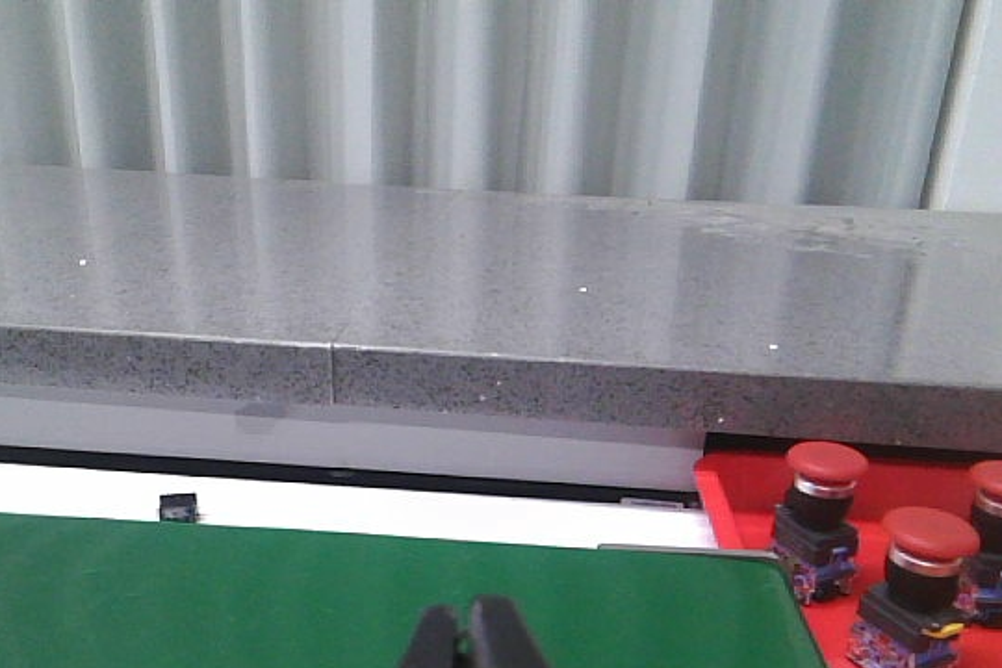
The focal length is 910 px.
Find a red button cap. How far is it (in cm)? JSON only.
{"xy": [926, 533], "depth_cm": 38.3}
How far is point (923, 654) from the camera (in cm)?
39.3
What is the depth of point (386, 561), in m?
0.371
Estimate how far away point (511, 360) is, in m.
0.525
